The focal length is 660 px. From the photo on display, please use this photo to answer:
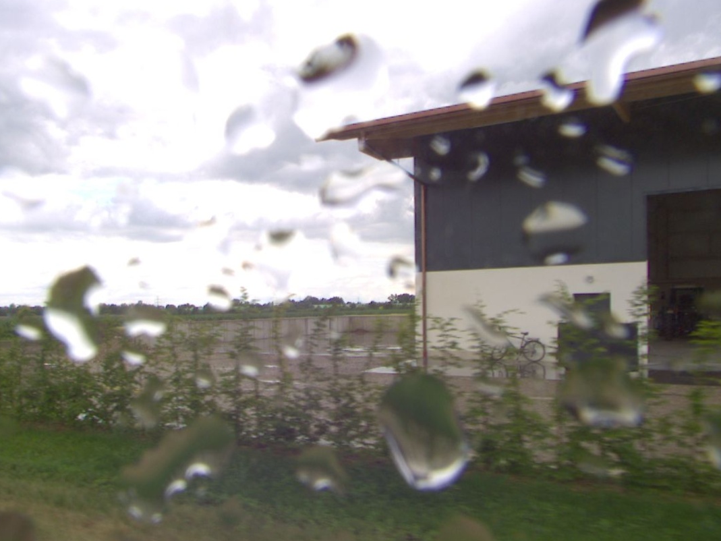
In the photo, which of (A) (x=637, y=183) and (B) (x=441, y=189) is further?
(B) (x=441, y=189)

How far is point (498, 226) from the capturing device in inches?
925

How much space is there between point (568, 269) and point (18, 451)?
713 inches

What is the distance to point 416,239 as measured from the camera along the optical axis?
24.7 m

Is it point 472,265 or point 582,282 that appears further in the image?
point 472,265

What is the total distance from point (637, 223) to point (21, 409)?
60.5ft

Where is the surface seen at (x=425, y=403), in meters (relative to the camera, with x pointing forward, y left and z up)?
(7.24, -0.70, -1.40)

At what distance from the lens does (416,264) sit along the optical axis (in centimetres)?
2466

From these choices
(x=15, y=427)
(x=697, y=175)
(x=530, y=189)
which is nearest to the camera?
(x=15, y=427)

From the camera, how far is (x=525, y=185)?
2315cm

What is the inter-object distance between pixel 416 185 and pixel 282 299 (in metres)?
17.5

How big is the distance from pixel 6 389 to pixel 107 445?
2.93 m

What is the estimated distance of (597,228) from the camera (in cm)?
2211

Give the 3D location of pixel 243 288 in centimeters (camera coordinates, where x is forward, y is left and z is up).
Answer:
(842, 151, -22)

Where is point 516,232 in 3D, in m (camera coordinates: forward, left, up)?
(23.20, -5.19, 1.18)

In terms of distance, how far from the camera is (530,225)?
23.0 metres

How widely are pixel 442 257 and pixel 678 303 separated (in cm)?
1563

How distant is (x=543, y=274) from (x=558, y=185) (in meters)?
2.81

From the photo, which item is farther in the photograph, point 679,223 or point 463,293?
point 679,223

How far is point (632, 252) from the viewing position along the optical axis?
21663mm

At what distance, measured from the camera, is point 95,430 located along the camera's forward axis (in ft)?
29.8

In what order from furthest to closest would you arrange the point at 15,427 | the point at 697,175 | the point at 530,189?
1. the point at 530,189
2. the point at 697,175
3. the point at 15,427

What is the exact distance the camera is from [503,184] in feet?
77.0
